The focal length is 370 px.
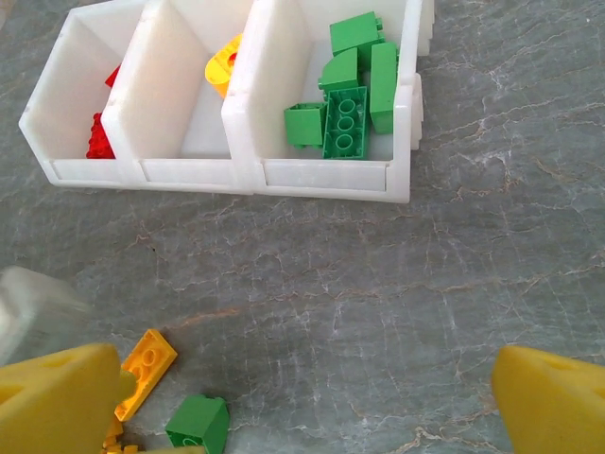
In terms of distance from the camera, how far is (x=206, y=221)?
33.4 cm

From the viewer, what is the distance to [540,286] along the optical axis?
229 mm

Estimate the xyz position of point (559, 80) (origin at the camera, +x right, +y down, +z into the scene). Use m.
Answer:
(0.184, -0.104, 0.267)

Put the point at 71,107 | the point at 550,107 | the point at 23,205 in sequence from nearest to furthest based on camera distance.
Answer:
1. the point at 550,107
2. the point at 71,107
3. the point at 23,205

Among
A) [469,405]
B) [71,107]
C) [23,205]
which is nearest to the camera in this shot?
[469,405]

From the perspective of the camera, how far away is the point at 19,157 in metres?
0.469

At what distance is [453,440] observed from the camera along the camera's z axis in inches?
8.59

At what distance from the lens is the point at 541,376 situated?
7.6 centimetres

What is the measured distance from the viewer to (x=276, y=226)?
0.307 meters

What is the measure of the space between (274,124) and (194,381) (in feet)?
0.695

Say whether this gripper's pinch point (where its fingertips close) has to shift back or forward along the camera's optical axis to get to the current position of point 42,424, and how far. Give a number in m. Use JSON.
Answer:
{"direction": "back", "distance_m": 0.026}

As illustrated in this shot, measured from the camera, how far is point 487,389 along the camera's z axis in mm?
221

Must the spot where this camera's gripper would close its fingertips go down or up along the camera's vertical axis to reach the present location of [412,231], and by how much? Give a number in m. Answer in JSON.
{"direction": "up", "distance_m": 0.030}

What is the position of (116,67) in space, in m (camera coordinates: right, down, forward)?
(-0.216, -0.178, 0.418)

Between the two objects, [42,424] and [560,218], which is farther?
[560,218]

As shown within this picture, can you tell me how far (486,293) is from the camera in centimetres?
23.8

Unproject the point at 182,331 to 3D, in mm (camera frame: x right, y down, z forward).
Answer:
(-102, 89, 305)

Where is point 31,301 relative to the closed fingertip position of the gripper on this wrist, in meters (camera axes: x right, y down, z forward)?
(-0.104, -0.006, 0.045)

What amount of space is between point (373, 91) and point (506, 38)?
120mm

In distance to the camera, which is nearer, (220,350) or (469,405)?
(469,405)

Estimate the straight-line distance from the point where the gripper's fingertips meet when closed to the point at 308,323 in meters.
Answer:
0.182

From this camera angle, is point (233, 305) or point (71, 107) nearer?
point (233, 305)

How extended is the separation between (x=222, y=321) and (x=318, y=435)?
4.35 inches

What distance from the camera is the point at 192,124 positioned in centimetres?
37.7

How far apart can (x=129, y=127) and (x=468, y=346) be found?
0.310 meters

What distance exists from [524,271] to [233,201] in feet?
0.757

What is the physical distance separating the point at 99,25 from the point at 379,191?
1.156 feet
